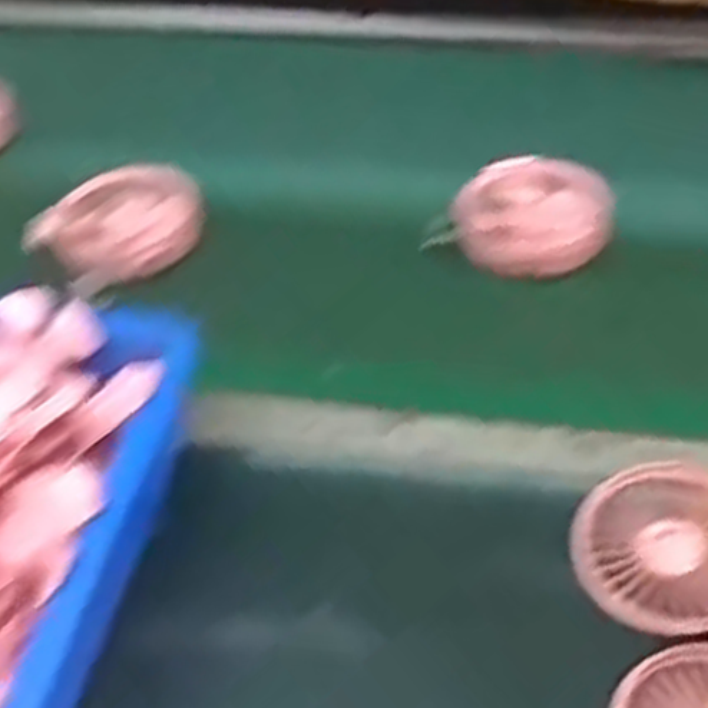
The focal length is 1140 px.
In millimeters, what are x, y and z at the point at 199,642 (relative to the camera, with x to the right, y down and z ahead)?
(-71, 134, 540)

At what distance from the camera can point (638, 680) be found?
1.635 feet

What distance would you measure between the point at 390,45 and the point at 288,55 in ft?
0.290

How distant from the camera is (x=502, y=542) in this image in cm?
56.1

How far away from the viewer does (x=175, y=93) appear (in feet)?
3.106

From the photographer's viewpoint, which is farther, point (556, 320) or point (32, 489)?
point (556, 320)

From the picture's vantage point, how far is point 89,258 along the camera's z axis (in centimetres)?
74.0

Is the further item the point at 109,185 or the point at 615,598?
the point at 109,185

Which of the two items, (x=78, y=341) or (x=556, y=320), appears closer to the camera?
(x=78, y=341)

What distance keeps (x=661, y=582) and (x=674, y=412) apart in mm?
154

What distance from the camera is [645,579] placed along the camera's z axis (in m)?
0.537

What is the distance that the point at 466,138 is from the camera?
920mm

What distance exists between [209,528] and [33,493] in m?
0.085

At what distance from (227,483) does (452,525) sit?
0.113 m

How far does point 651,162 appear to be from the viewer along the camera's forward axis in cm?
86.7

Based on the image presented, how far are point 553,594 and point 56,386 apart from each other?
26.5 centimetres

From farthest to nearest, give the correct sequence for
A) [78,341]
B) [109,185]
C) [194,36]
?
[194,36]
[109,185]
[78,341]

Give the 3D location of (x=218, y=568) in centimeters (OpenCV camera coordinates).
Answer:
(-6.4, 10.2, 55.1)

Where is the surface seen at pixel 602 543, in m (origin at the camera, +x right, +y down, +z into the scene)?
(0.120, 0.091, 0.551)

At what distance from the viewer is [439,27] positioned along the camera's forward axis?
3.162 feet

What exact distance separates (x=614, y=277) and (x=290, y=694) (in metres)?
0.316

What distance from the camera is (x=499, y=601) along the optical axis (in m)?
0.552

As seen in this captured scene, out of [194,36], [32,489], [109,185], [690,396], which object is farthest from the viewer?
[194,36]
